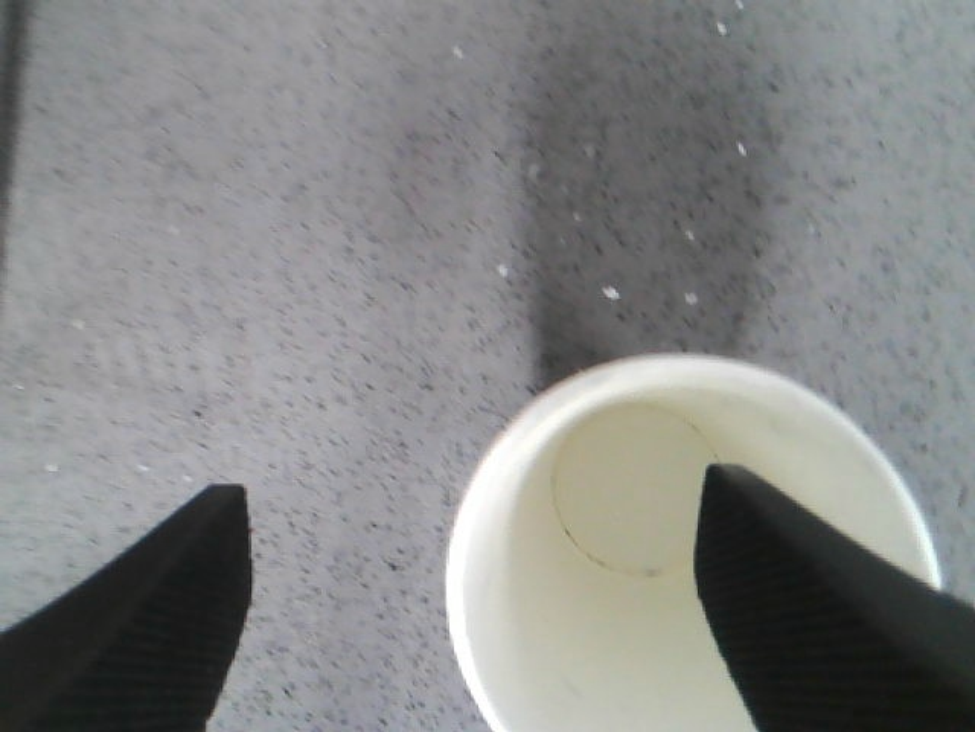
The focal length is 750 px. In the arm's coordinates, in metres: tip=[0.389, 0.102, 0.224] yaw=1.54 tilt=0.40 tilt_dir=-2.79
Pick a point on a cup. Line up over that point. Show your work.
Cup: pixel (584, 473)
Going straight down, the gripper lands at: (489, 492)
Offset right in the picture ~ 0.020 m
Offset up in the picture ~ -0.019 m, ignoring height (the point only appears above the landing spot because of the viewpoint)
Picture right, in the arm's axes = (cos(yaw), sin(yaw)) = (cos(1.54), sin(1.54)) = (0.031, 1.000)
Picture up, in the arm's axes = (-sin(yaw), cos(yaw)) = (-1.000, 0.031)
Move = offset right * picture right + offset up * picture up = 0.020 * (0.031, 1.000) + (-0.019) * (-1.000, 0.031) = (0.020, 0.019) m
Goal = tip + move = (0.389, 0.102) + (0.020, 0.019) = (0.409, 0.121) m
Distance to move = sqrt(0.020**2 + 0.019**2) = 0.028 m
Already lined up (within 0.02 m)? 0.028 >= 0.02, so no
